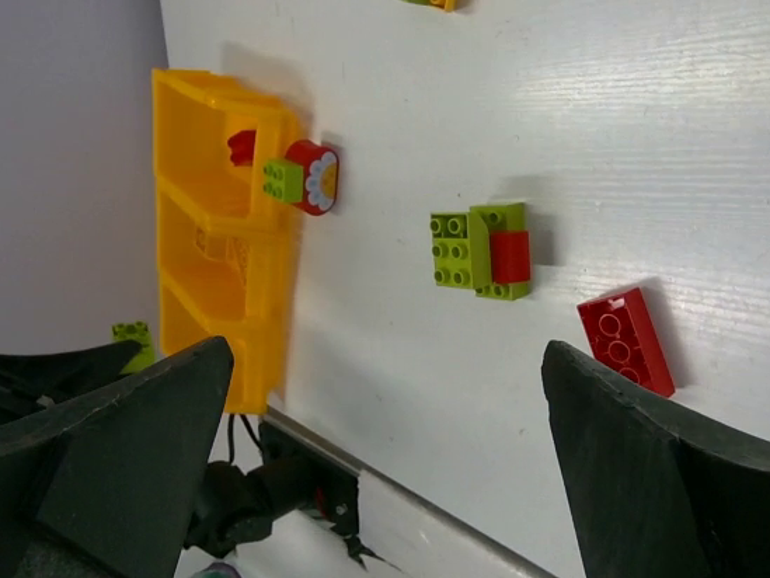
(1) To push the lime green lego located at (x=282, y=174) toward the gripper, which side of it should your hand go on, right or left, as seen from the camera?
Solution: left
(2) From the camera's view, the space between the lime green lego located at (x=282, y=174) and the lime green brick located at (x=502, y=216) lies on which side of the lime green brick located at (x=502, y=216), left or right?
Solution: left
(3) Would nudging the lime green brick located at (x=502, y=216) a little to the left in the camera's view make the gap between the lime green brick located at (x=502, y=216) and the gripper smaller or larger?
Solution: smaller
